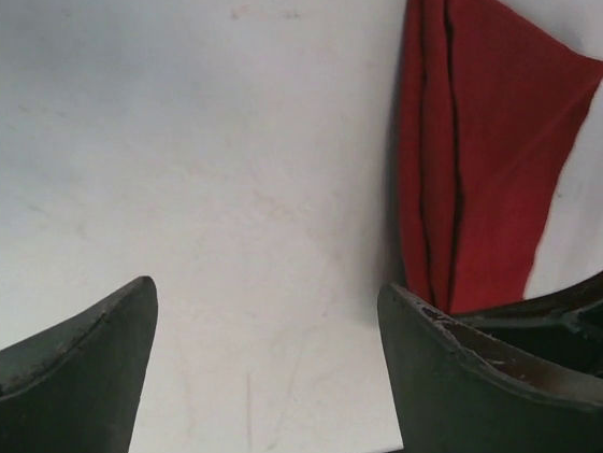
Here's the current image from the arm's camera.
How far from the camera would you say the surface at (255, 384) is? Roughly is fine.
Approximately 26 cm.
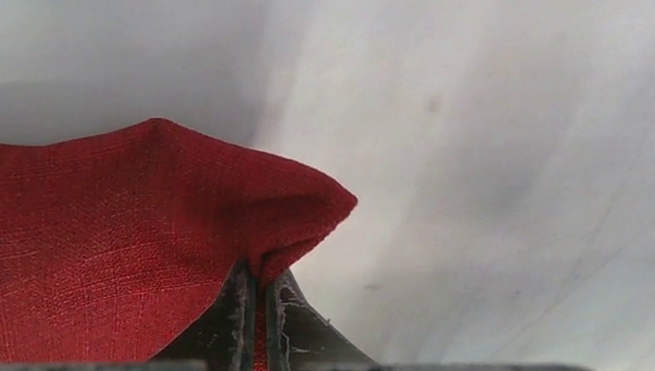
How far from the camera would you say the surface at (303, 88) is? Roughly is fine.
Approximately 14 cm.
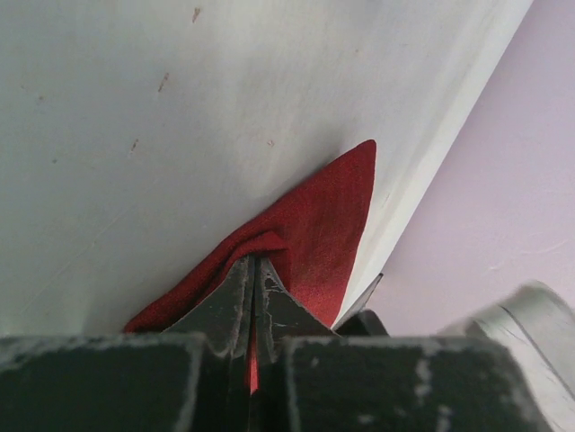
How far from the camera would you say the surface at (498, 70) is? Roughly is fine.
Approximately 62 cm.
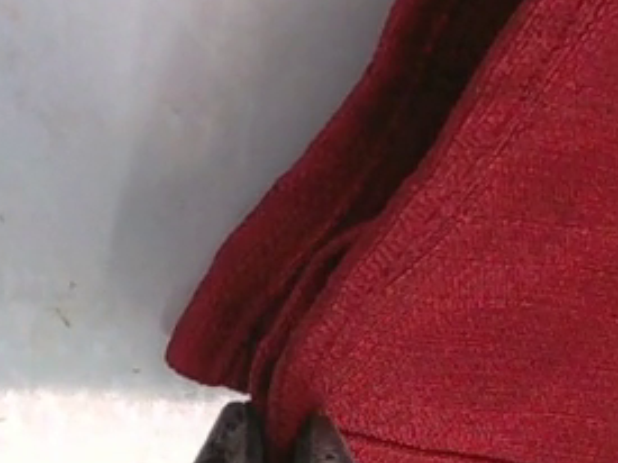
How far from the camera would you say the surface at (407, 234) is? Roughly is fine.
Approximately 14 cm.
